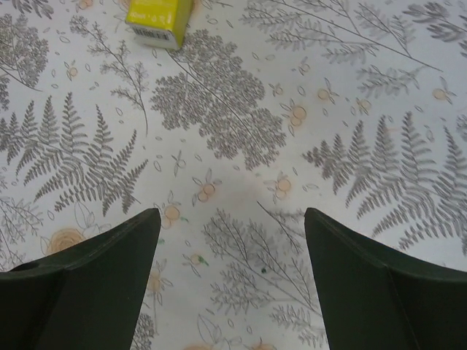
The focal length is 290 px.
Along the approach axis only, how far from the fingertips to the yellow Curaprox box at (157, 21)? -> About 0.143 meters along the axis.
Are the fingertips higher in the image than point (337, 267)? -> Yes.
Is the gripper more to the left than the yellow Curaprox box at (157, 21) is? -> No.
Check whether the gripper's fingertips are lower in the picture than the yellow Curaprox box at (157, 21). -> Yes.
